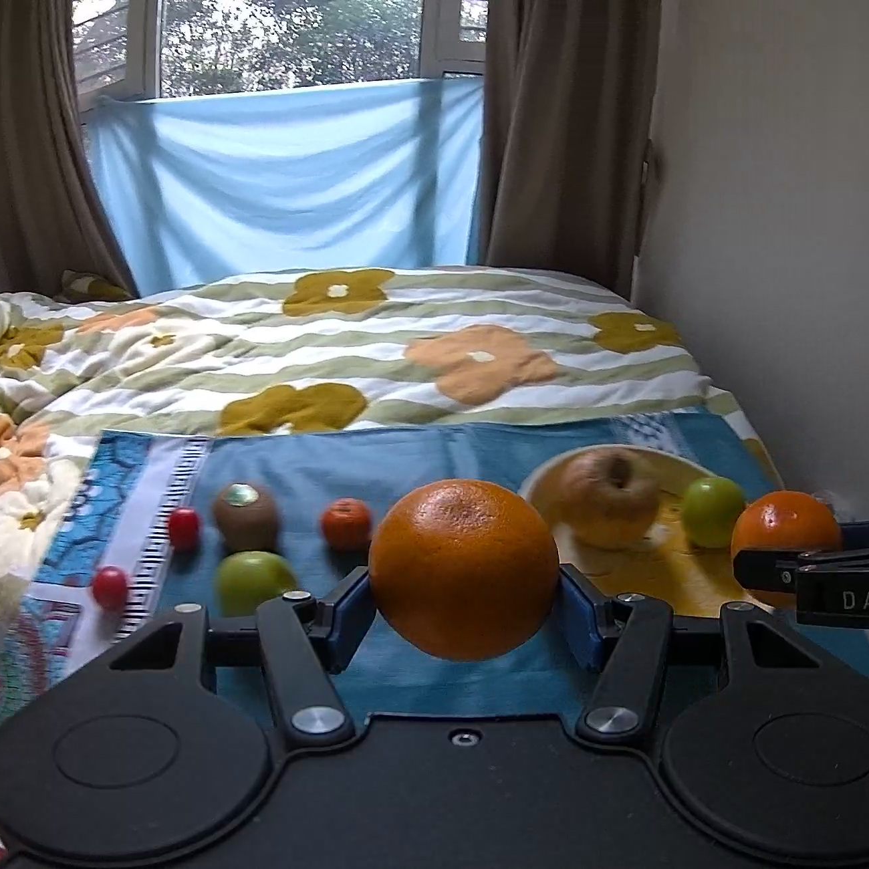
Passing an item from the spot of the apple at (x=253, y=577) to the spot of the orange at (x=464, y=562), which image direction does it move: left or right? right
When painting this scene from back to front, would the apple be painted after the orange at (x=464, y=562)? no
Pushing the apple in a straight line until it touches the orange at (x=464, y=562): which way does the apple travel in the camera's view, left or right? right
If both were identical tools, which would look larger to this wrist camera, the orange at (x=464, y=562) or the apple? the orange
